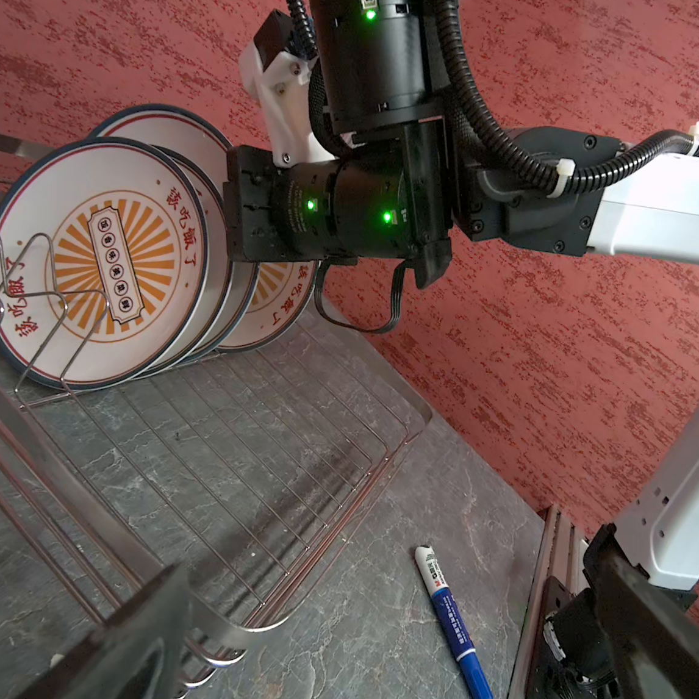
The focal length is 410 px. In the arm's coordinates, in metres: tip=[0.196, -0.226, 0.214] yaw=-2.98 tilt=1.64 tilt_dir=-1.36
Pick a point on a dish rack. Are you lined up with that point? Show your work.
Dish rack: at (246, 449)
Where the gripper would land if lowered vertically: below the image
Gap right in the image ~ -0.029 m
Gap up in the image ~ 0.267 m
Image right, in the arm's axes = (cos(yaw), sin(yaw)) = (cos(-2.98), sin(-2.98)) = (-0.987, -0.161)
Image up, in the arm's axes = (-sin(yaw), cos(yaw)) = (0.161, -0.987)
Move = gap right * image right + gap up * image up = -0.029 * (-0.987, -0.161) + 0.267 * (0.161, -0.987) = (0.072, -0.259) m
New position = tip + move = (0.196, -0.226) + (0.072, -0.259) = (0.268, -0.485) m
Distance to move = sqrt(0.072**2 + (-0.259)**2) = 0.269 m
Lined up (within 0.02 m)? 0.269 >= 0.02, so no
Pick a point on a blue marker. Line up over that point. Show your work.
Blue marker: at (461, 645)
Where the gripper would land if lowered vertically: below the image
Gap right in the image ~ 0.206 m
Gap up in the image ~ 0.174 m
Image right, in the arm's axes = (cos(yaw), sin(yaw)) = (cos(-2.98), sin(-2.98)) = (-0.987, -0.161)
Image up, in the arm's axes = (-sin(yaw), cos(yaw)) = (0.161, -0.987)
Move = gap right * image right + gap up * image up = 0.206 * (-0.987, -0.161) + 0.174 * (0.161, -0.987) = (-0.175, -0.205) m
New position = tip + move = (0.196, -0.226) + (-0.175, -0.205) = (0.021, -0.431) m
Distance to move = sqrt((-0.175)**2 + (-0.205)**2) = 0.270 m
Lined up already (within 0.02 m)? 0.270 >= 0.02, so no
